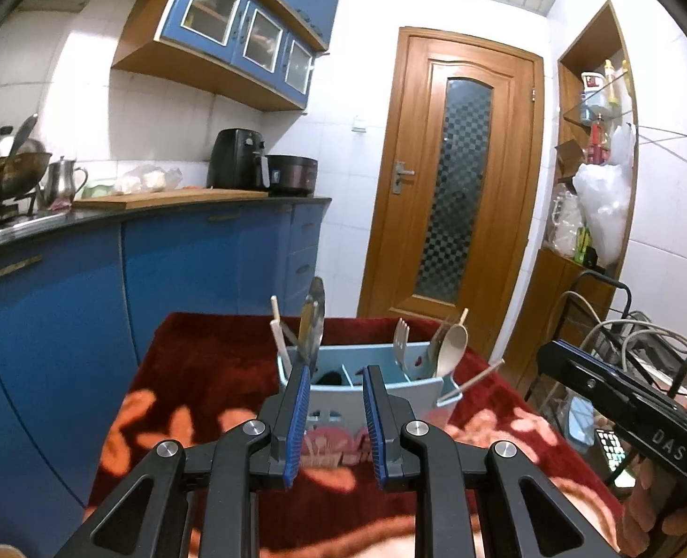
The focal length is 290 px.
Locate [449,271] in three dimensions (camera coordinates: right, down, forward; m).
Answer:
(0.590, -0.049, 1.539)

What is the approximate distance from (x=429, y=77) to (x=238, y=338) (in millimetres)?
1615

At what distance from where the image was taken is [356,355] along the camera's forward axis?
0.938 feet

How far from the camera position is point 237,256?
96.5 cm

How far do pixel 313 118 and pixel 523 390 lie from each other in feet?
5.887

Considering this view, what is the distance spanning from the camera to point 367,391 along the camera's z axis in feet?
0.333

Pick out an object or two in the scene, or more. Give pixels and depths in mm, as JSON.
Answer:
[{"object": "thin stick", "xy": [478, 377], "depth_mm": 271}, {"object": "pale blue plastic utensil caddy", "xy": [340, 405], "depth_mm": 224}, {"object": "beige spoon", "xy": [450, 351], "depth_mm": 297}, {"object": "white plastic fork", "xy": [401, 346], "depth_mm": 273}, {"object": "steel knife blade", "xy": [315, 318], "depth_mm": 259}]

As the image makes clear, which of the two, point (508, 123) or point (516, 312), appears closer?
point (508, 123)

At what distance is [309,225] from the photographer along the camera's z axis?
4.948ft

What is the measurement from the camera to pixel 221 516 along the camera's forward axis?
4.3cm

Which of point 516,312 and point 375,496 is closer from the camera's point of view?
point 375,496

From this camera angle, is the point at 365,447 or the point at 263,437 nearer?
the point at 263,437

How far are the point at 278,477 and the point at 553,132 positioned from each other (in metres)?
1.804

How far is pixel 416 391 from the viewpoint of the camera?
23.8cm

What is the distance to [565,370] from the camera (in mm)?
116

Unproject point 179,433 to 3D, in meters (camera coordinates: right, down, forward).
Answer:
(-0.184, 0.170, 0.251)

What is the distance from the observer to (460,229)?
4.810 feet

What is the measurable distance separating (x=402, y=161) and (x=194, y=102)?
111.2 centimetres
